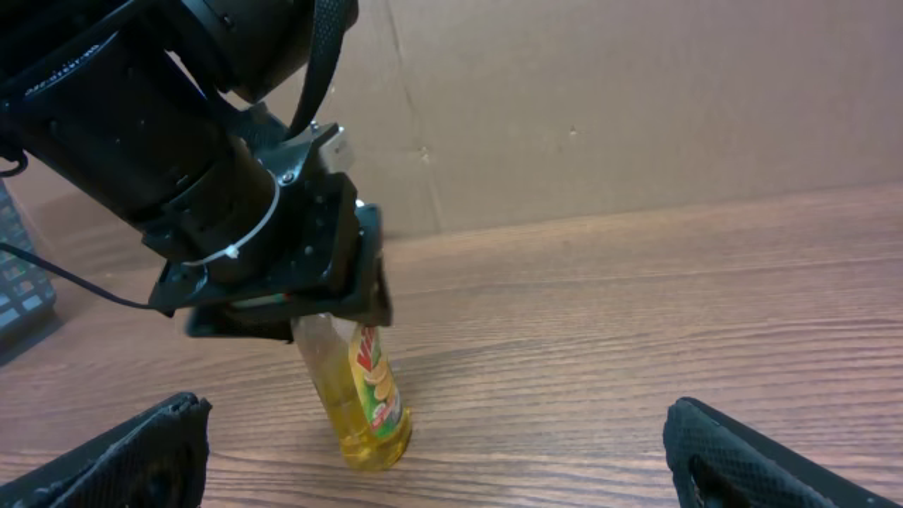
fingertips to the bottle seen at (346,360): 19.1 cm.
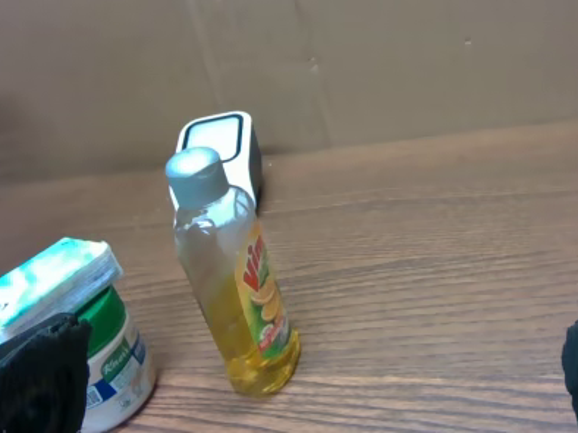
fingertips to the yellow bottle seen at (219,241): 18.6 cm.
